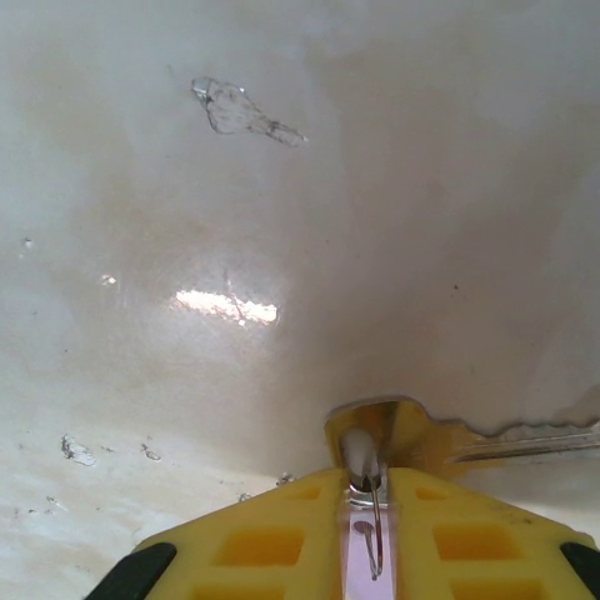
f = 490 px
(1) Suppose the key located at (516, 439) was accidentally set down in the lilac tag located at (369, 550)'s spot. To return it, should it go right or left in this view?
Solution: Right.
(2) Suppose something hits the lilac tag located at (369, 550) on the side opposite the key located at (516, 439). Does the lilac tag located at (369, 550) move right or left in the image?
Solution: Right.
